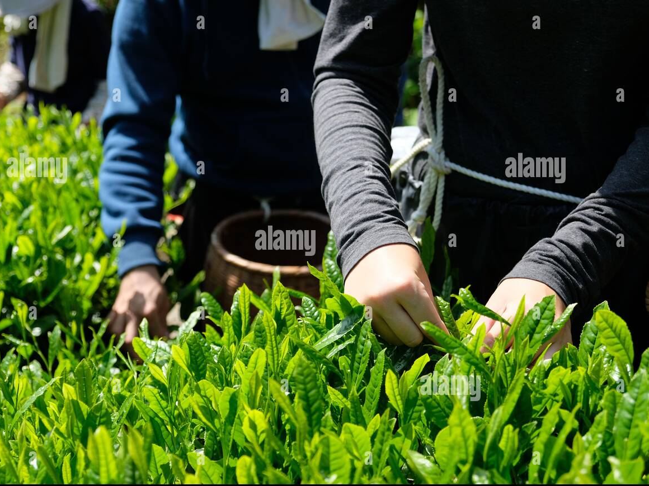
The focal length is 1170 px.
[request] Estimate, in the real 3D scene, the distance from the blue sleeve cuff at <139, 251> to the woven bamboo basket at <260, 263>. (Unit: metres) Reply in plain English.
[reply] In the real scene, the blue sleeve cuff at <139, 251> and the woven bamboo basket at <260, 263> are separated by 0.442 m, point to point.
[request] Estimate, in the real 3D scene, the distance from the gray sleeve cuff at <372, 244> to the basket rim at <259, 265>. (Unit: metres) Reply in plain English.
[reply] In the real scene, the gray sleeve cuff at <372, 244> and the basket rim at <259, 265> are separated by 0.602 m, point to point.
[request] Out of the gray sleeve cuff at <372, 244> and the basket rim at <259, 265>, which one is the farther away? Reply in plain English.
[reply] When the gray sleeve cuff at <372, 244> and the basket rim at <259, 265> are compared by camera distance, the farther is the basket rim.
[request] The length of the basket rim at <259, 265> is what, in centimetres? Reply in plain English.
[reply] Tip to tip, the basket rim at <259, 265> measures about 20.6 cm.
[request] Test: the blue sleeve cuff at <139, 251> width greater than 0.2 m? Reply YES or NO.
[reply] NO
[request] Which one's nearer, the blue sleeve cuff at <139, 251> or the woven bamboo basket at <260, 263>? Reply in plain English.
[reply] Between the blue sleeve cuff at <139, 251> and the woven bamboo basket at <260, 263>, the one closer to the camera is the blue sleeve cuff.
